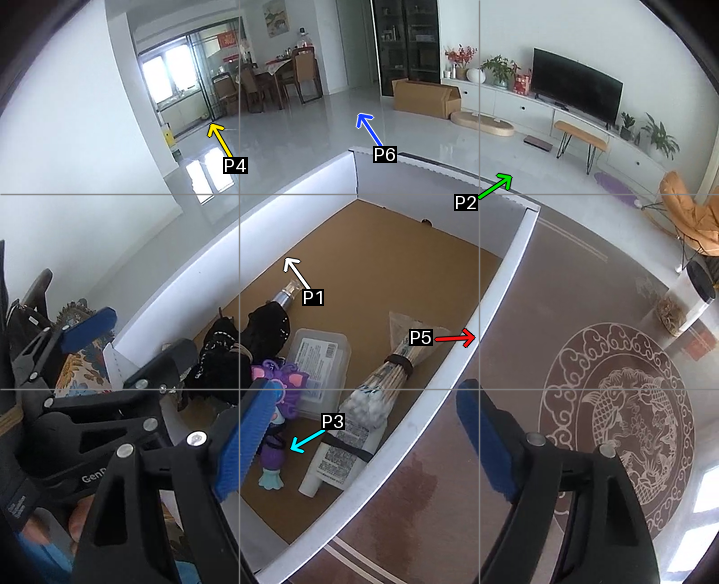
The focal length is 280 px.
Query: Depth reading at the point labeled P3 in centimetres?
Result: 25.8 centimeters
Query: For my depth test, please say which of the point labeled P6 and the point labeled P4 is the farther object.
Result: the point labeled P4
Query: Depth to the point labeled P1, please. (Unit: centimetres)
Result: 41.5 centimeters
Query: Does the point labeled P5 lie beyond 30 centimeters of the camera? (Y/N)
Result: N
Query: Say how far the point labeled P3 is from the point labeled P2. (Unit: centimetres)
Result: 199.1 centimeters
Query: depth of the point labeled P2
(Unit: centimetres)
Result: 156.5 centimeters
